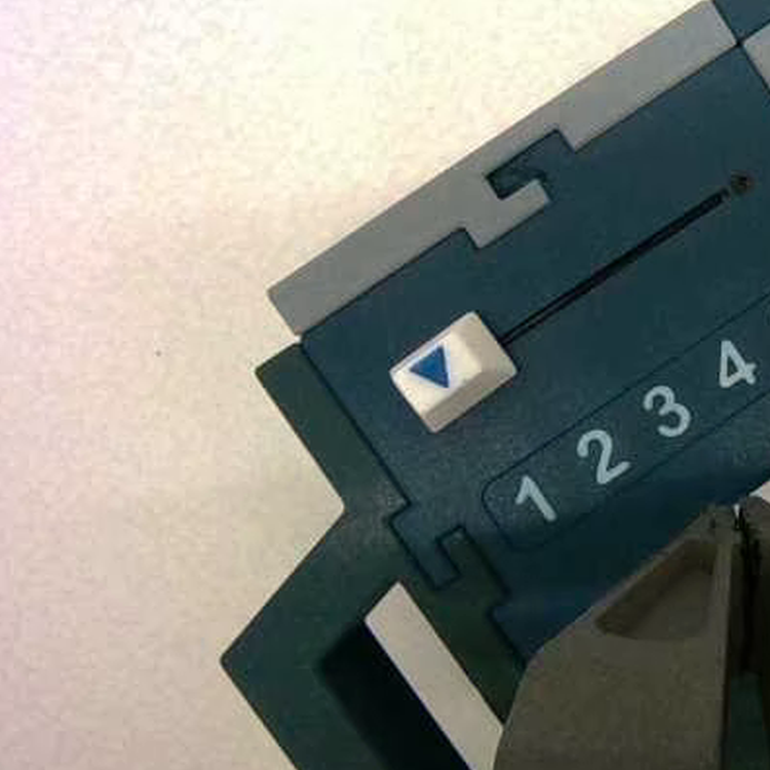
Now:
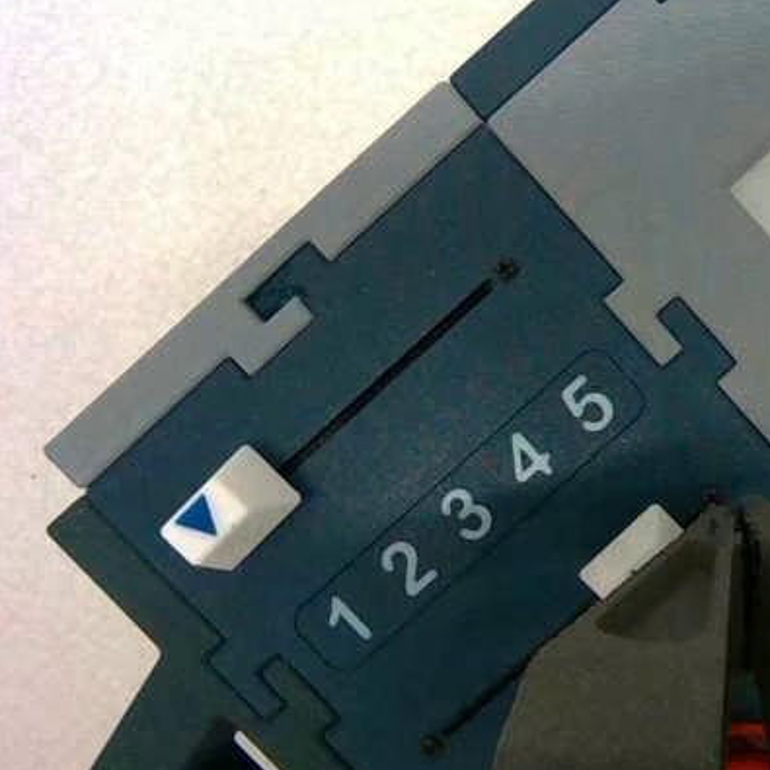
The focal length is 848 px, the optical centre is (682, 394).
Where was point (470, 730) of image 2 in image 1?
hidden
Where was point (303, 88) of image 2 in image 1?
[486, 16]
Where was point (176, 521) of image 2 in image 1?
[409, 368]
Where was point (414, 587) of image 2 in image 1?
[604, 476]
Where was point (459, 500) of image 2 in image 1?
[661, 396]
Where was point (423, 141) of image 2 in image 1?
[681, 52]
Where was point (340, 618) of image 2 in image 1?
[527, 497]
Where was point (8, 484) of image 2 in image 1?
[132, 358]
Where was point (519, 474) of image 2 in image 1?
[723, 380]
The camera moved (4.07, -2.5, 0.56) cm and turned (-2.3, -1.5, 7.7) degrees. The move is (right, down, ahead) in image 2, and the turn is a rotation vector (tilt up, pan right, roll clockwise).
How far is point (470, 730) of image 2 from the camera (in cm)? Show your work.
Same point in image 1: hidden, so can't triangulate
Estimated depth: about 15.8 cm
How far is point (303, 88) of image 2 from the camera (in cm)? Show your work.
Same point in image 1: (486, 16)
Lens distortion: small
With the camera's turn undone = (486, 16) rotated by (2.3, 1.5, -7.7) degrees = (454, 6)
Parallax in x = 454 - 303 = 151 px
Pixels from centre = 454 - 682 = -228 px
Depth = (focal length * move right - pixels from centre * move ahead) / parallax = (848 * 4.07 - (-228) * 0.56) / 151 = (3451.36 - (-127.68)) / 151 = 3579.04 / 151 = 23.7 cm
